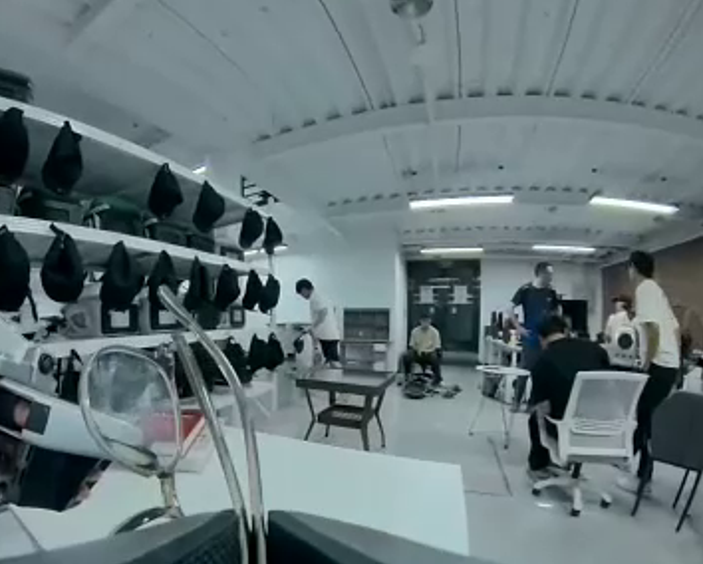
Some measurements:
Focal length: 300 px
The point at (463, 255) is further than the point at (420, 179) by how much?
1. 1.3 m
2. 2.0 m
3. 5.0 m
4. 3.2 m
1
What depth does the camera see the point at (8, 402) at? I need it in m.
0.1 m
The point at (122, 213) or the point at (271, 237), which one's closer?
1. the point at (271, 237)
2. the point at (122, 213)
2
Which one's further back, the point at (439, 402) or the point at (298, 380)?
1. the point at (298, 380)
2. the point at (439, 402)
2
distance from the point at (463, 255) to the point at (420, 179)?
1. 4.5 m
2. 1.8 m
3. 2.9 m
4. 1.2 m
2
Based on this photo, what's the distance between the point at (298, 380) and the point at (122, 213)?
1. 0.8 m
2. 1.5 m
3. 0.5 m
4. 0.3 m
2
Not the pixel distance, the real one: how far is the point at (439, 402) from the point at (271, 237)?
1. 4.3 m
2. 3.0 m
2
